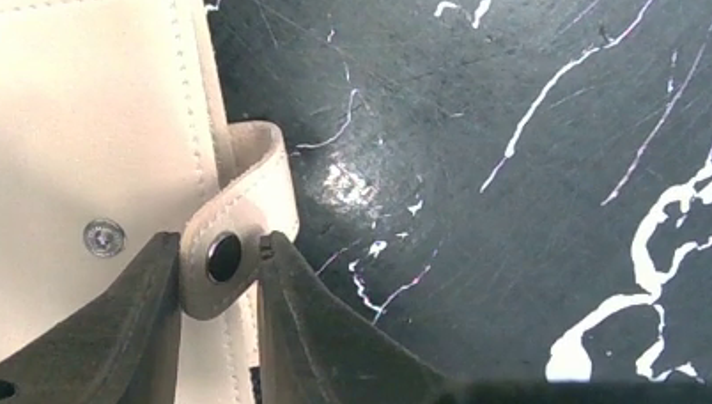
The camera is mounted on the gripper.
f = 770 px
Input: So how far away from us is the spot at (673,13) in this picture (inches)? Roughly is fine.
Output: 7in.
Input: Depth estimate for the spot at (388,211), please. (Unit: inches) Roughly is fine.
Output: 7in.
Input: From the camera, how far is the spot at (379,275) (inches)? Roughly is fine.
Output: 8in.
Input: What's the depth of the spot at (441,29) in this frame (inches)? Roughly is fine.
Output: 7in.
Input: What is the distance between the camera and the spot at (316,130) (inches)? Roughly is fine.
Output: 7in.
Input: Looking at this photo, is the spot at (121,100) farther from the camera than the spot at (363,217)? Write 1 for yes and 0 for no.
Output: 0
